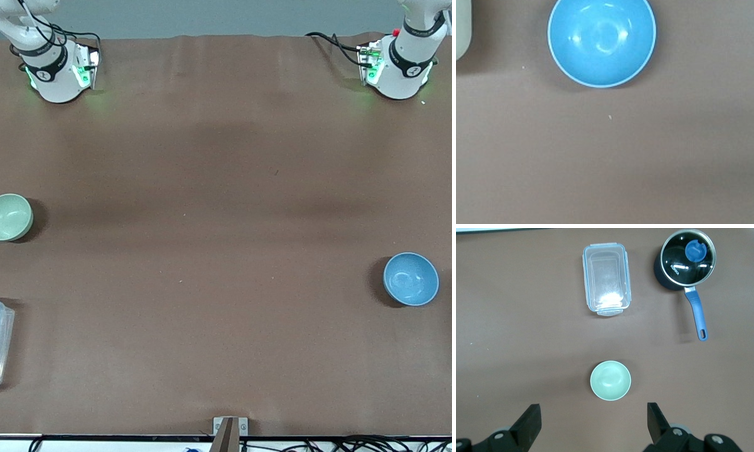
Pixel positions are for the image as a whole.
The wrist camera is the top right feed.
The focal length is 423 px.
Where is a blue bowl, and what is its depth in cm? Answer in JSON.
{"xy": [601, 31], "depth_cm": 56.1}
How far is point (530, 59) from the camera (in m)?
0.59
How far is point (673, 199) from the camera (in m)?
0.61
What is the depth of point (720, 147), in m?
0.60
